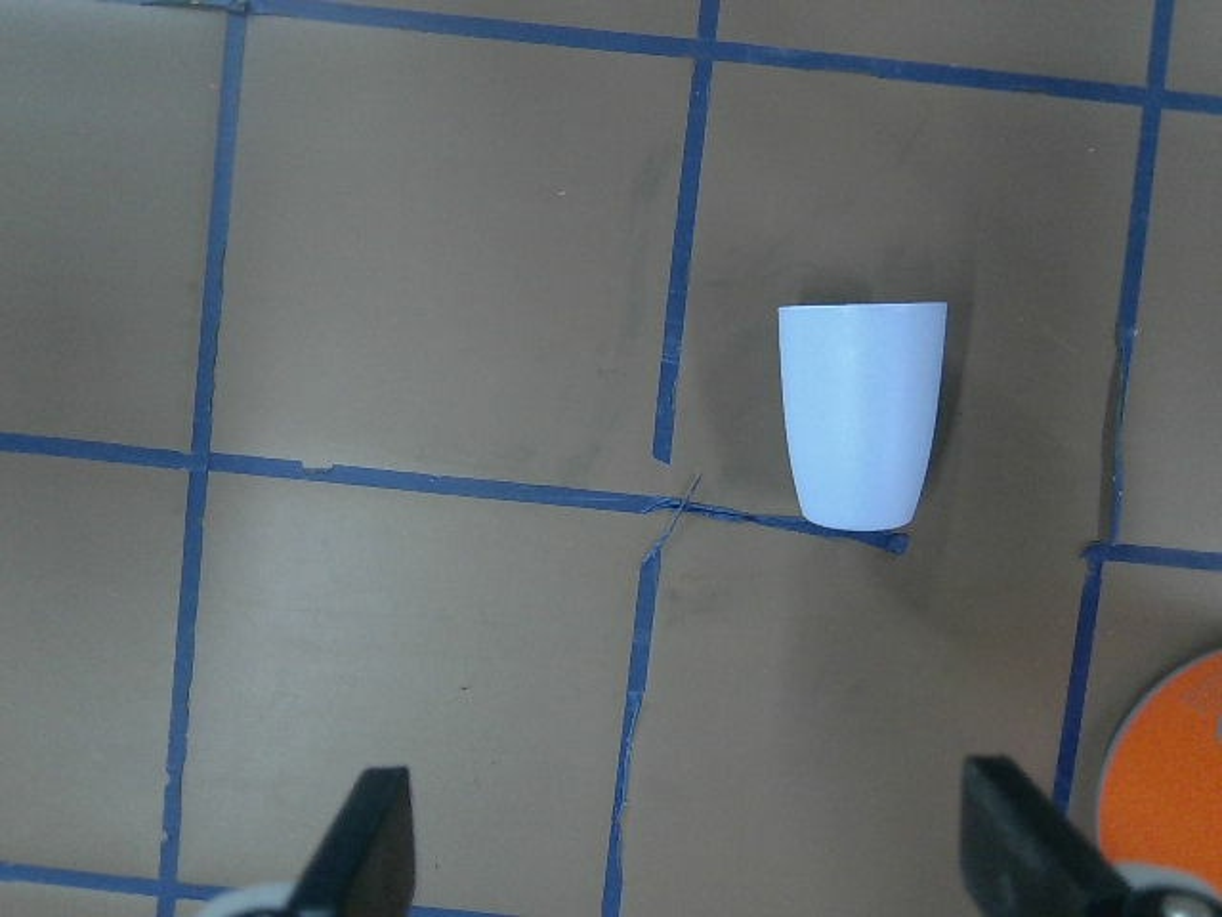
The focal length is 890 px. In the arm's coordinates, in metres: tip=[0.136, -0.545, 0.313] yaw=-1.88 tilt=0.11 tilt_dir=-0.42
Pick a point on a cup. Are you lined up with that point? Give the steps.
Cup: pixel (860, 362)
Where the gripper would land: (637, 572)
Offset right in the image ≈ 0.101 m
Offset up in the image ≈ 0.102 m
Image right, in the arm's axes = (cos(yaw), sin(yaw)) = (cos(-1.88), sin(-1.88)) = (-0.304, -0.953)
Image up, in the arm's axes = (-sin(yaw), cos(yaw)) = (0.953, -0.304)
Move = offset right · image right + offset up · image up = 0.101 · (-0.304, -0.953) + 0.102 · (0.953, -0.304) = (0.067, -0.127) m
Target = tip + move = (0.136, -0.545) + (0.067, -0.127) = (0.203, -0.672) m
Distance to move = √(0.067² + (-0.127)²) = 0.144 m
Lined up (within 0.02 m)? 0.144 ≥ 0.02, so no
